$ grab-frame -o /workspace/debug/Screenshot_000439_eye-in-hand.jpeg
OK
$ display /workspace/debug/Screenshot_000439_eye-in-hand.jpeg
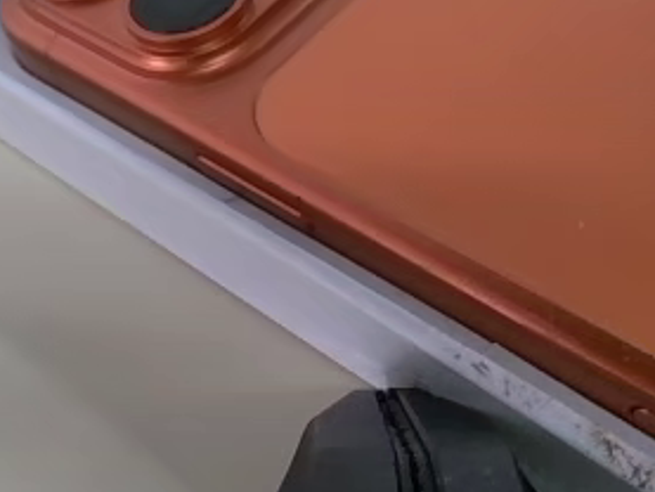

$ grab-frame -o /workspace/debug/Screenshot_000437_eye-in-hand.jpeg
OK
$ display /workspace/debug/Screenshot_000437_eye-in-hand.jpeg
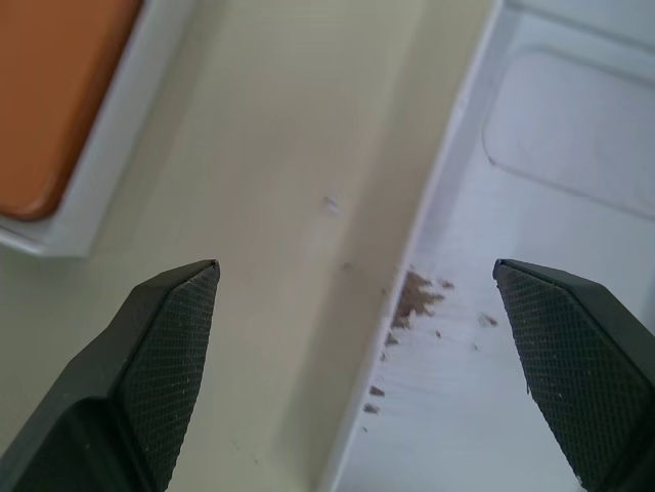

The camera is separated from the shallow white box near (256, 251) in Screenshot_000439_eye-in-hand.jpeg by 9.8 cm.
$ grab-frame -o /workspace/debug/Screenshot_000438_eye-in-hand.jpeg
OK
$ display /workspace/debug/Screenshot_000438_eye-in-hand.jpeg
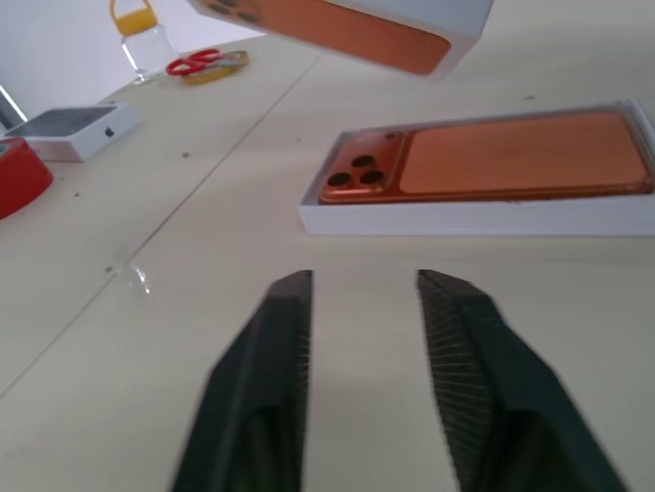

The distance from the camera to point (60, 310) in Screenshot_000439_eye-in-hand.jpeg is 12.2 cm.
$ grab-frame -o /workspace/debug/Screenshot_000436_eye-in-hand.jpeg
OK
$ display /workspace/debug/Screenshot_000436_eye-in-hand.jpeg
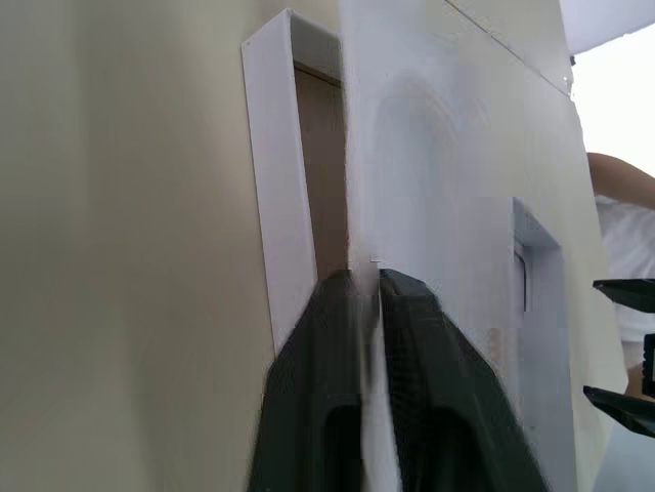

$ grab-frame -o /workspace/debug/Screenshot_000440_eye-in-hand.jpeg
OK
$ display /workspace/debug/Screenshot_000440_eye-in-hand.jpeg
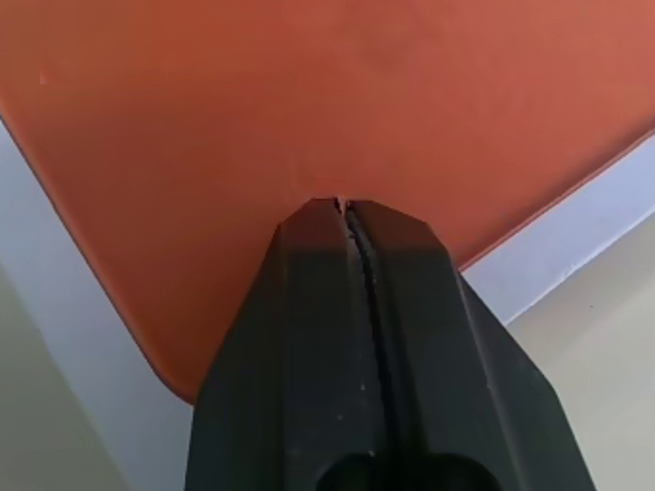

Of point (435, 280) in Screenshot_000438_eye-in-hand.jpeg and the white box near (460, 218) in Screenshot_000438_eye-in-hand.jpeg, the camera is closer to point (435, 280) in Screenshot_000438_eye-in-hand.jpeg.
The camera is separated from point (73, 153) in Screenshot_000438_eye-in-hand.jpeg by 46.1 cm.
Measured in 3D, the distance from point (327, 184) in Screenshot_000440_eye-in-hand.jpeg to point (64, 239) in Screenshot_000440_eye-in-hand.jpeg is 3.7 cm.
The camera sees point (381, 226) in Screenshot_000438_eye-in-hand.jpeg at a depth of 22.0 cm.
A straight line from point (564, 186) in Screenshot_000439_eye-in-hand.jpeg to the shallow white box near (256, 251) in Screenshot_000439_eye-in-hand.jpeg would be 3.1 cm long.
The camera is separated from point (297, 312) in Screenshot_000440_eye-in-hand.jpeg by 6.8 cm.
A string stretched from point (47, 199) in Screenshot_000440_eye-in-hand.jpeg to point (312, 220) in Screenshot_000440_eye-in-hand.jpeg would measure 3.6 cm.
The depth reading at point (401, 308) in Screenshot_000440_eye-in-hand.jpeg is 7.0 cm.
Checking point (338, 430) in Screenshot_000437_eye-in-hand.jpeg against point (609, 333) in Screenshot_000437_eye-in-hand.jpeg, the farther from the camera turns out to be point (338, 430) in Screenshot_000437_eye-in-hand.jpeg.
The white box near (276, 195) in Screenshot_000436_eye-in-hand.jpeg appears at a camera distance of 12.2 cm.
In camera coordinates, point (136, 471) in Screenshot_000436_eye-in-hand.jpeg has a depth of 8.9 cm.
